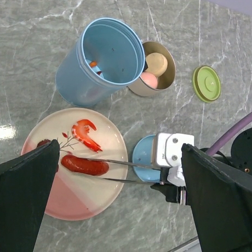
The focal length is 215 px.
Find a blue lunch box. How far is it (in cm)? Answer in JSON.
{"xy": [98, 60], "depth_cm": 44.0}
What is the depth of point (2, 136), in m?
0.359
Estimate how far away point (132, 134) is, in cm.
49.3
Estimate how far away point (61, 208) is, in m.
0.383
